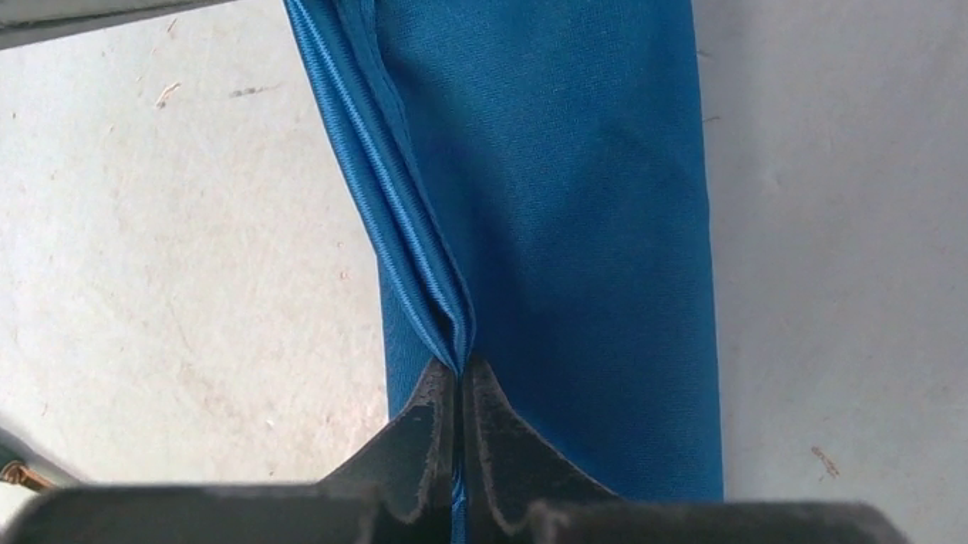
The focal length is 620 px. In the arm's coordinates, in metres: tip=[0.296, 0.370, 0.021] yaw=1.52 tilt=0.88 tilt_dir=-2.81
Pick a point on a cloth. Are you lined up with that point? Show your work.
Cloth: at (503, 77)
Spot straight below the gripper: (474, 364)
Offset right in the picture ~ 0.013 m
Offset up in the picture ~ 0.067 m
Picture right, in the arm's axes = (cos(yaw), sin(yaw)) = (cos(1.52), sin(1.52)) = (0.051, 0.999)
Picture up, in the arm's axes = (-sin(yaw), cos(yaw)) = (-0.999, 0.051)
Move = offset right * picture right + offset up * picture up = 0.013 * (0.051, 0.999) + 0.067 * (-0.999, 0.051) = (-0.066, 0.016) m
Goal = tip + move = (0.296, 0.370) + (-0.066, 0.016) = (0.230, 0.386) m
Distance to move = sqrt((-0.066)**2 + 0.016**2) = 0.068 m
Lined up (within 0.02 m)? 0.068 >= 0.02, so no
